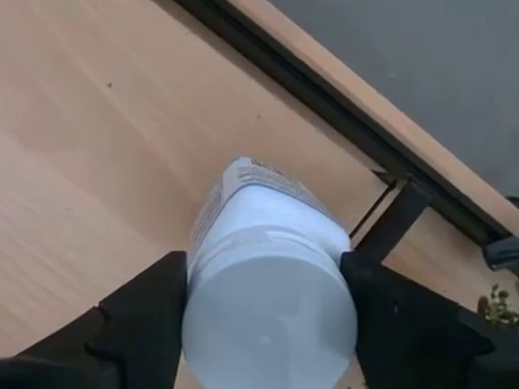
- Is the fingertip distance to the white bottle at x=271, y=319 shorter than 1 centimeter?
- No
